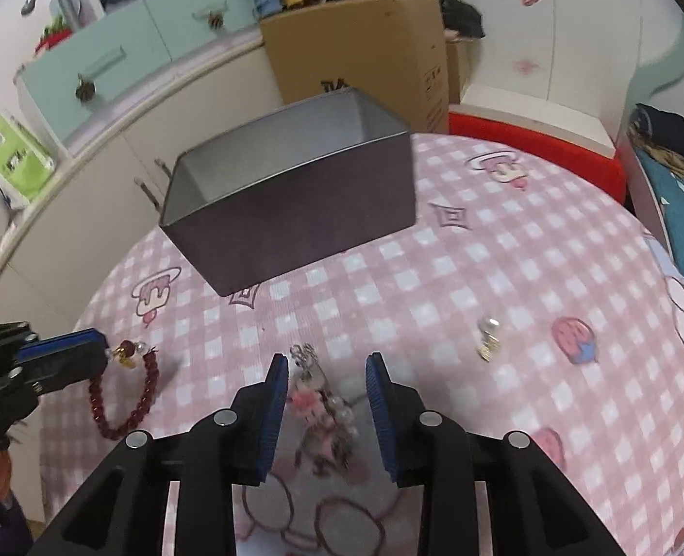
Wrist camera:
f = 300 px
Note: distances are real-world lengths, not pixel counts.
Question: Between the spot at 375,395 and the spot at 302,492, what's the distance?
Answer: 67 mm

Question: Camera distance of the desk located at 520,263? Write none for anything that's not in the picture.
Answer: 158 mm

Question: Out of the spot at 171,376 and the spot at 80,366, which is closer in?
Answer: The spot at 80,366

